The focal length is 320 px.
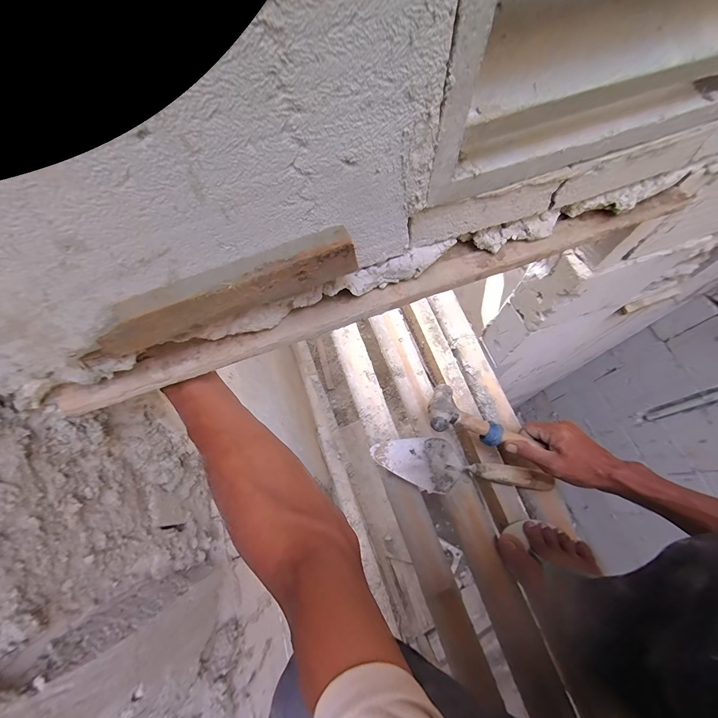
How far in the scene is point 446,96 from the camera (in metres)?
0.191

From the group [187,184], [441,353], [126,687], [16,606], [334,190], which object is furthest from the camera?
[441,353]

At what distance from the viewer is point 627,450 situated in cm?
129.3

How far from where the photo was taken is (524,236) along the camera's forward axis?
34.6 cm

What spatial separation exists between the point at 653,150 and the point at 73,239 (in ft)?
1.546

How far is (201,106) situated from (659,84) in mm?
317

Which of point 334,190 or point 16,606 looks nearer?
point 334,190

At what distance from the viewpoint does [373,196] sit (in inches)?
9.40

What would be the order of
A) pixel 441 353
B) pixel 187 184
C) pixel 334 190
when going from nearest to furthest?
pixel 187 184, pixel 334 190, pixel 441 353

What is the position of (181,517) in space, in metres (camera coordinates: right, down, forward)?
(-0.262, 0.235, 0.471)

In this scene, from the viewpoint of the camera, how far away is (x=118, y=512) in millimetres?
368

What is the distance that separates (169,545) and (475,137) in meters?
0.570

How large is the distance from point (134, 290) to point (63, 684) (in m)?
0.313

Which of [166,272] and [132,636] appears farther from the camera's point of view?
[132,636]

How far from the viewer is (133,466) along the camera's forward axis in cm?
41.6

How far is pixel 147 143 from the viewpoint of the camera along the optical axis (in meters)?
0.165

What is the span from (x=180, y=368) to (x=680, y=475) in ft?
5.137

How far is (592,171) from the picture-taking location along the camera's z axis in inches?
11.49

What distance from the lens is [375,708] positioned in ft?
0.510

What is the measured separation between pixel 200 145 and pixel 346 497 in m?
1.096

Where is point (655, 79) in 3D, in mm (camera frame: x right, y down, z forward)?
(211, -199, 226)

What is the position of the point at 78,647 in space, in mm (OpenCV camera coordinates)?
(-243, 250, 275)
